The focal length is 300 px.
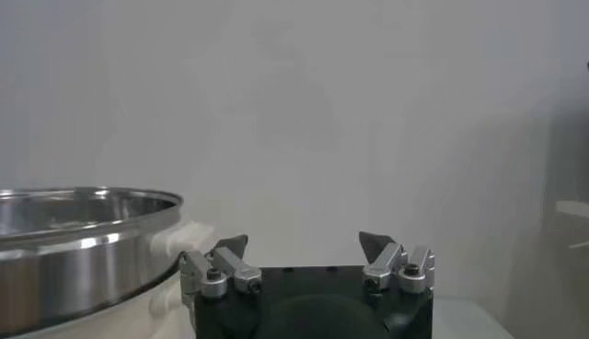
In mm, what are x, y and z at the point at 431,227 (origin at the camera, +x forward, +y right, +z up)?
(612, 272, -105)

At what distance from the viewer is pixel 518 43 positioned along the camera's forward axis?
0.55m

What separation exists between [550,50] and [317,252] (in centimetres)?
57.7

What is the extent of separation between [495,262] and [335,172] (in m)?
0.38

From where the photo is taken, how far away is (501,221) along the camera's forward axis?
613 millimetres

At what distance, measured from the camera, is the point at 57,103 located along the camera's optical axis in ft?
1.94

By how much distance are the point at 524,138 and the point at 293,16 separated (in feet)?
1.65

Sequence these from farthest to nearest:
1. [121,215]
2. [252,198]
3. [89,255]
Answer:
[252,198] → [121,215] → [89,255]

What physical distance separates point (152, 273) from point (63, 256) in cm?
8.0

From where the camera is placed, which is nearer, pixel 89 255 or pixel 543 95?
pixel 89 255

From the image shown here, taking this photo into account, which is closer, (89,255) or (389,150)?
(89,255)

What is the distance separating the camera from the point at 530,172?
595 mm

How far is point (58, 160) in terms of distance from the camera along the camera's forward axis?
60.4 centimetres

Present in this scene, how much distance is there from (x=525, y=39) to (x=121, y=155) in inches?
31.28

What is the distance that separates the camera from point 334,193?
608 millimetres

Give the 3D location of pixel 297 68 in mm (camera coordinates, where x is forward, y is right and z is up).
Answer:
(569, 2, 199)

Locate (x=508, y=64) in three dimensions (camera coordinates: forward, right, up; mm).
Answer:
(554, 391, 203)

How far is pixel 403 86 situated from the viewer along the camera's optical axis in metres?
0.56

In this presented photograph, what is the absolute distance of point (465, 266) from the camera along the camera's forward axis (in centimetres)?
61.7

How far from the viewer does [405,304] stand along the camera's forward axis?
138mm

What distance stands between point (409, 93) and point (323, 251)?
345 millimetres

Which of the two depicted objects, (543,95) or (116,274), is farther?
(543,95)

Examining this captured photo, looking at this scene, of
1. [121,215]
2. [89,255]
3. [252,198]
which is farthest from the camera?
[252,198]
